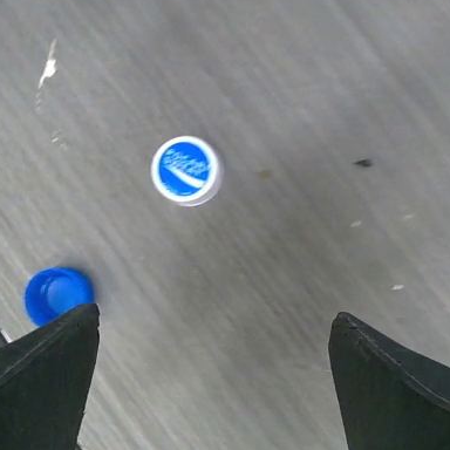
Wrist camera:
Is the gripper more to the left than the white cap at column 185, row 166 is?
nope

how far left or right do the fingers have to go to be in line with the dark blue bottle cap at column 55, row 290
The lateral move that lines the hand up with the dark blue bottle cap at column 55, row 290 is 7.8 cm to the left.

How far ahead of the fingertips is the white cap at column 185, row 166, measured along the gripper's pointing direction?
The forward distance from the fingertips along the gripper's pointing direction to the white cap at column 185, row 166 is 8.2 cm.

